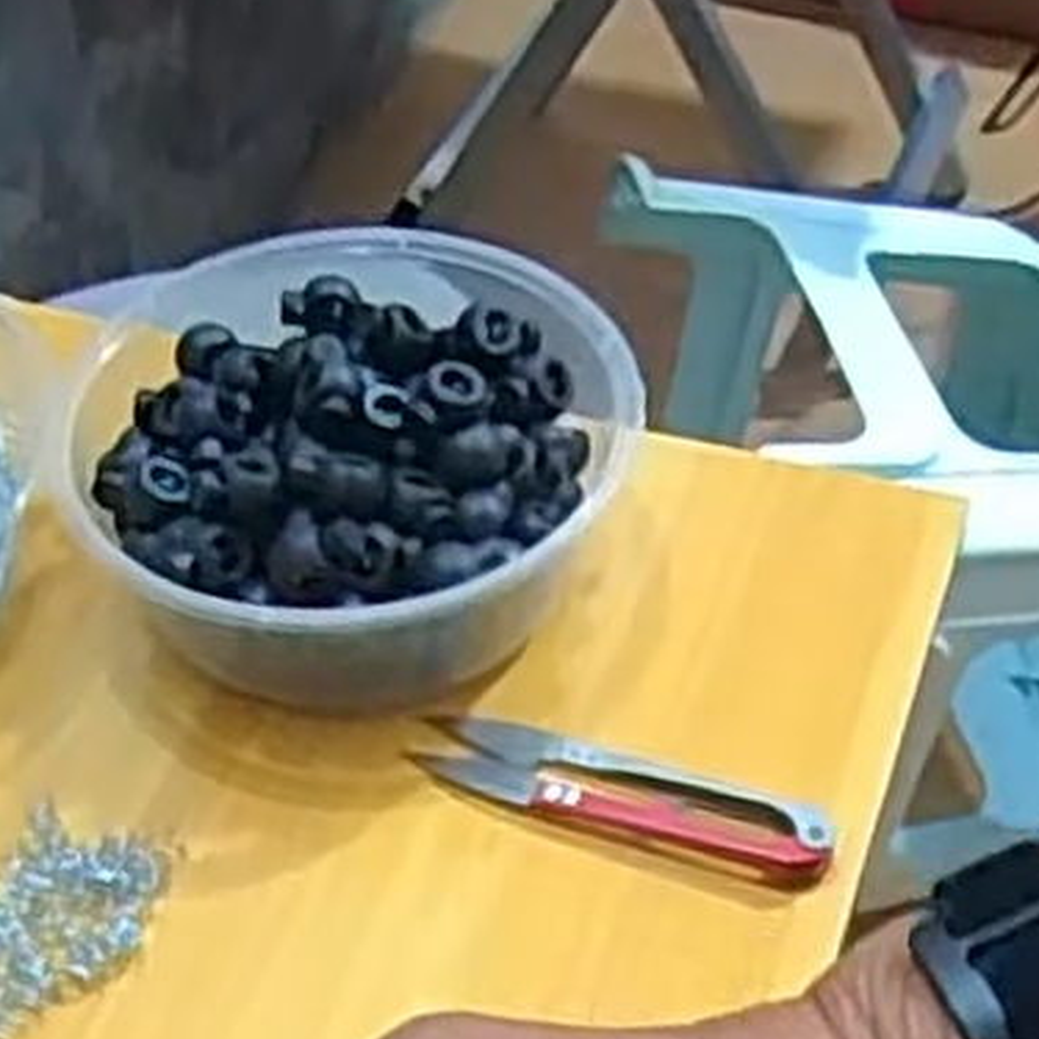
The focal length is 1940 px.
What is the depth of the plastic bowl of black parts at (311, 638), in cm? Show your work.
Edges: (55, 452), (634, 452)
Physical size ≈ 14.7 cm
Size in pixels = 634 - 55 = 579 px
Depth = focal length * physical size / size in pixels = 1940 * 14.7 / 579 = 49.3 cm
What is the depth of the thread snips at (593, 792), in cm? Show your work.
Edges: (411, 748), (829, 865)
Physical size ≈ 10.2 cm
Size in pixels = sqrt((829 - 411)^2 + (865 - 748)^2) = 434 px
Depth = focal length * physical size / size in pixels = 1940 * 10.2 / 434 = 45.6 cm
